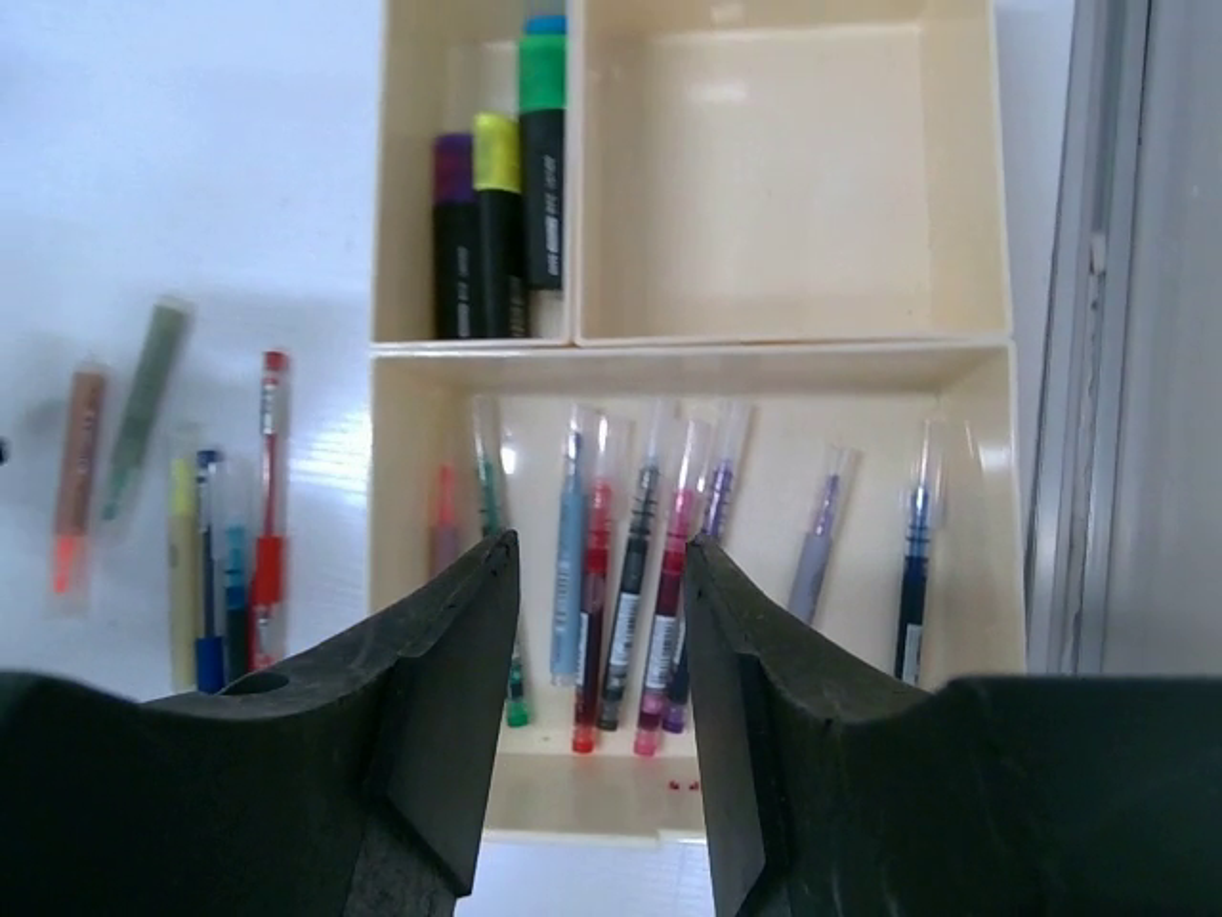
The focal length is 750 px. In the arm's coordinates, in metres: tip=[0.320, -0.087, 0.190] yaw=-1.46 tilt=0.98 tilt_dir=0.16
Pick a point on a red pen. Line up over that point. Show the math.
Red pen: at (273, 400)
Spot straight below the gripper: (643, 540)
Error right in the image ≈ -0.168 m
Error up in the image ≈ 0.062 m
Image right, in the arm's axes = (cos(yaw), sin(yaw)) = (cos(-1.46), sin(-1.46)) = (0.111, -0.994)
Image up, in the arm's axes = (-sin(yaw), cos(yaw)) = (0.994, 0.111)
Move = error right × image right + error up × image up = -0.168 × (0.111, -0.994) + 0.062 × (0.994, 0.111) = (0.043, 0.174) m
Goal = tip + move = (0.320, -0.087) + (0.043, 0.174) = (0.363, 0.087) m
Distance to move = √(0.043² + 0.174²) = 0.179 m
Lined up before moving (within 0.02 m)? 0.179 ≥ 0.02, so no
